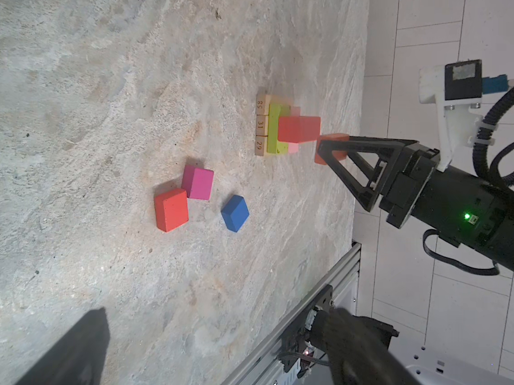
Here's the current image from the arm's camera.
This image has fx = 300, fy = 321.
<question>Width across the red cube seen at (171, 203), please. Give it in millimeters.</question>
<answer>32</answer>
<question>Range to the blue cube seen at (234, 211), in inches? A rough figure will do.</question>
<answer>14</answer>
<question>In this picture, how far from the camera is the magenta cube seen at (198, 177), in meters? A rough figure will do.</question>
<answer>0.31</answer>
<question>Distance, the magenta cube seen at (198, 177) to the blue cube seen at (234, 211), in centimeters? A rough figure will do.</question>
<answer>8</answer>
